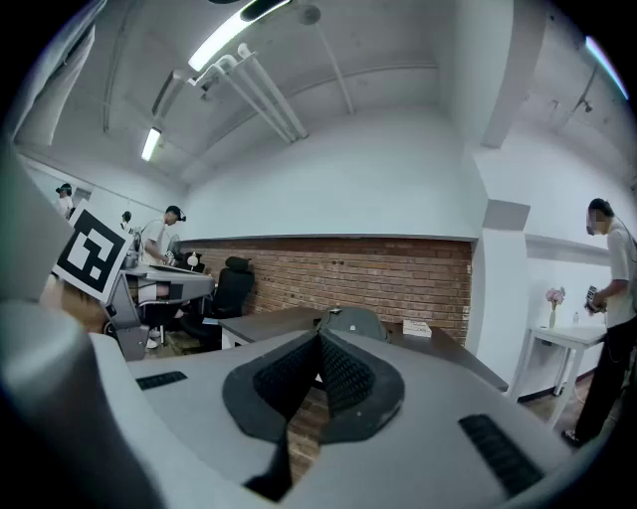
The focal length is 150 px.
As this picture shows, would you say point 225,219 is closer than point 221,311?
No

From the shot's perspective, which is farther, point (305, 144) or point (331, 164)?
point (305, 144)

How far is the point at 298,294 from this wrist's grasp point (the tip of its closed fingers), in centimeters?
134.9

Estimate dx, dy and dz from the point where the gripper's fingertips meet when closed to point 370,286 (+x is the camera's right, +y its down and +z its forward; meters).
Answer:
(0.419, 0.192, 1.047)

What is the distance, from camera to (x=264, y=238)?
5.665 feet

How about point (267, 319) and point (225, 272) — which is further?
point (225, 272)

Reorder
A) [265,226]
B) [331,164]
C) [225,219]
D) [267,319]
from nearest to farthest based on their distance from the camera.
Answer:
[267,319], [331,164], [265,226], [225,219]

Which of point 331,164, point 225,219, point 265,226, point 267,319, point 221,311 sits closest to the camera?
point 267,319

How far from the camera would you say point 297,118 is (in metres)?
1.38

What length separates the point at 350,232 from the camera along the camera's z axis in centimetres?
116.5

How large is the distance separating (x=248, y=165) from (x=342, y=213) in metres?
1.88

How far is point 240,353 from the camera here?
6.7 centimetres

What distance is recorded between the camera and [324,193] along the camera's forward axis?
52.64 inches

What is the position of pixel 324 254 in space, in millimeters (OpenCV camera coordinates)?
(51, -12, 1372)

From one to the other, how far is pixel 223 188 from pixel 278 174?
1.30 meters

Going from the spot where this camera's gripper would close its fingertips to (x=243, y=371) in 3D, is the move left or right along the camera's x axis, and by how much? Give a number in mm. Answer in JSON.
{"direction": "left", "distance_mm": 27}

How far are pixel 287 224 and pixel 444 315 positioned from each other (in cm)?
156.4

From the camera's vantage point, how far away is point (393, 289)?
1076 mm

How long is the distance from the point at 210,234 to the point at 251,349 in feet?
8.79

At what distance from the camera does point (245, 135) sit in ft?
6.21

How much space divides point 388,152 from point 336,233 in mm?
919

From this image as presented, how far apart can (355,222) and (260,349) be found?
3.887 ft

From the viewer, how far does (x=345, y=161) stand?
131.5 cm

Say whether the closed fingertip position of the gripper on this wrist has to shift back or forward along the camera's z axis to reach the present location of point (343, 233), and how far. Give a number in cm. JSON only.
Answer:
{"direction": "forward", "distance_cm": 108.1}

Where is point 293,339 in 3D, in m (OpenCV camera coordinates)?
(-0.018, 0.058, 0.095)

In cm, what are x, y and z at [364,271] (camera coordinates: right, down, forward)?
(37.2, 12.8, 119.5)

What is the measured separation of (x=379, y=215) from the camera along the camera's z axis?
3.594 feet
